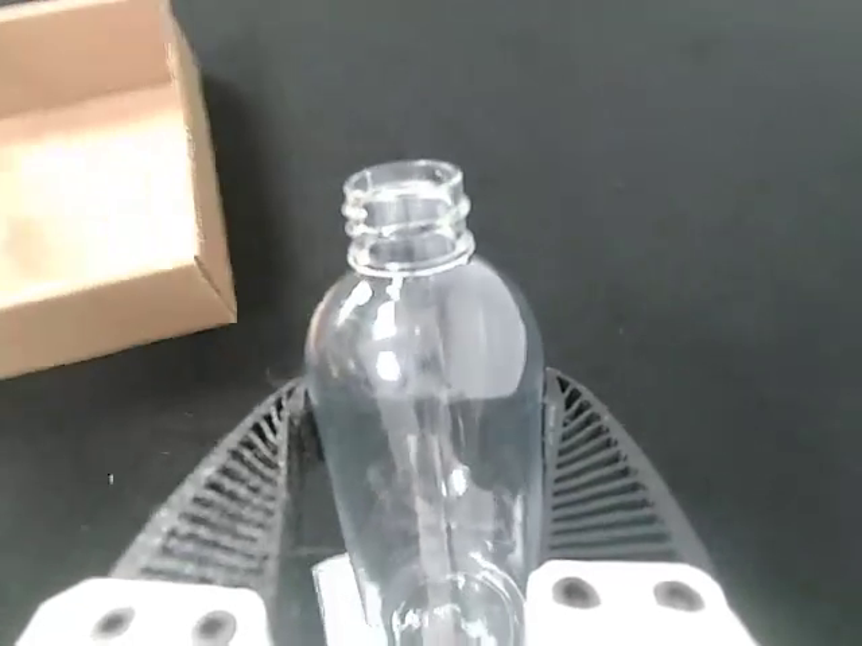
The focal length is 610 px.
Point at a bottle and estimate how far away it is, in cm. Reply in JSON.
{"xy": [426, 366], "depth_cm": 10.6}
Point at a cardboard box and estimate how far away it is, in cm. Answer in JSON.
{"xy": [94, 151], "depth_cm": 30.7}
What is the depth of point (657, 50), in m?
0.309
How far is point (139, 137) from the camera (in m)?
0.307
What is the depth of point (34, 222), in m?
0.291
